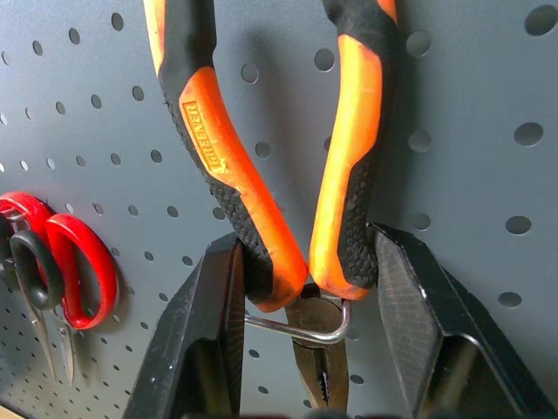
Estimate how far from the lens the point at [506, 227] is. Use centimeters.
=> 9.4
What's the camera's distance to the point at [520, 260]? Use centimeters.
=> 9.6
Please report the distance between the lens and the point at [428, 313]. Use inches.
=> 2.6
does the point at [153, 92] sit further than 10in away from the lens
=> nope
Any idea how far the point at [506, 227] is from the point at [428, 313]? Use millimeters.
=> 47
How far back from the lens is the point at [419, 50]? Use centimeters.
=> 8.5
